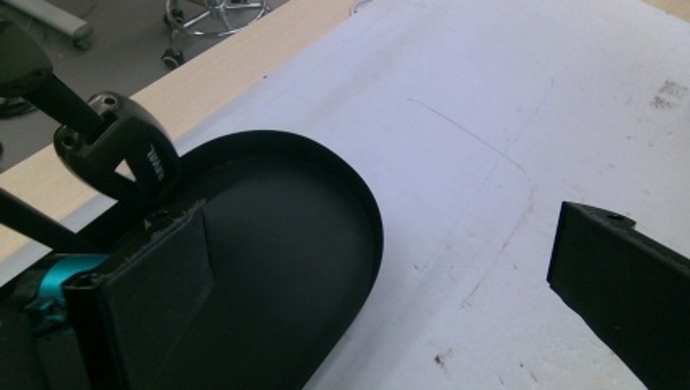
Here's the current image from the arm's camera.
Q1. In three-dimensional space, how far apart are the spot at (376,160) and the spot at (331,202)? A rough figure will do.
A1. around 5 cm

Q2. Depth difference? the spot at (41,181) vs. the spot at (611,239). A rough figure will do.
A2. around 19 cm

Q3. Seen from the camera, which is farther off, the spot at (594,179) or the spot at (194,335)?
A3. the spot at (594,179)

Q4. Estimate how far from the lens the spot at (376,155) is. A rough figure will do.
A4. around 28 cm

